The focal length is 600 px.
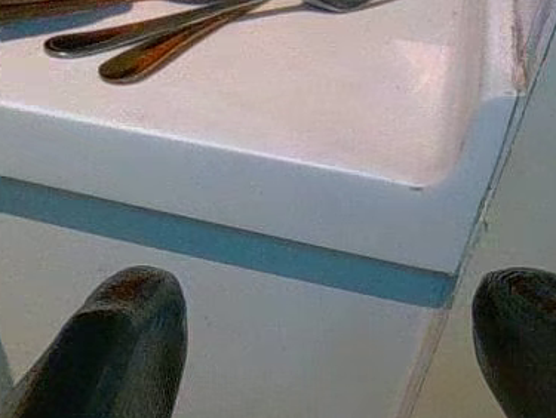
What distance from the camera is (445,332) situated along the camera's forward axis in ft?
0.76

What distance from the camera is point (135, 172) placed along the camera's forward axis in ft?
0.72

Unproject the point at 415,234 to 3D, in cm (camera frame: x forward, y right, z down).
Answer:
(20.2, 4.7, 0.9)

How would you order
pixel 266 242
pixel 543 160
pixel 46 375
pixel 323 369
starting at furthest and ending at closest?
pixel 323 369
pixel 266 242
pixel 543 160
pixel 46 375

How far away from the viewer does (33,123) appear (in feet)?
0.72

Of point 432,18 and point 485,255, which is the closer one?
point 485,255

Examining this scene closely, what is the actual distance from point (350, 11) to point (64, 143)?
6.20 inches

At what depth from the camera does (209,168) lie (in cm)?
21.0

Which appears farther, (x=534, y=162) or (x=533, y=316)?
(x=534, y=162)

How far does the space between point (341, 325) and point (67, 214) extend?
12.8 centimetres

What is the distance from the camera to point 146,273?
0.324ft

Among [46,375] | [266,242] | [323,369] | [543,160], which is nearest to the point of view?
[46,375]

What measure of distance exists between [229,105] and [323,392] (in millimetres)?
149

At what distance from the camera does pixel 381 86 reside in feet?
0.79

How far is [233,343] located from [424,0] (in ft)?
0.65

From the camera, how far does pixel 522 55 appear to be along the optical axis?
6.81 inches

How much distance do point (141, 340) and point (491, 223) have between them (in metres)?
0.15

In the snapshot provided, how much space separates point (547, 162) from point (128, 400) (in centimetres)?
14.7

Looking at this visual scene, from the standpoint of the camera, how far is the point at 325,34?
278 millimetres

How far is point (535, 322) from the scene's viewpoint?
0.08m

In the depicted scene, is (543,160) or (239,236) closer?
(543,160)

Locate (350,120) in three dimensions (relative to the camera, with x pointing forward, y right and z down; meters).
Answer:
(0.219, 0.026, -0.032)

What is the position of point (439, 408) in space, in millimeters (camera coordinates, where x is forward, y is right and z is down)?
(262, 72, 89)
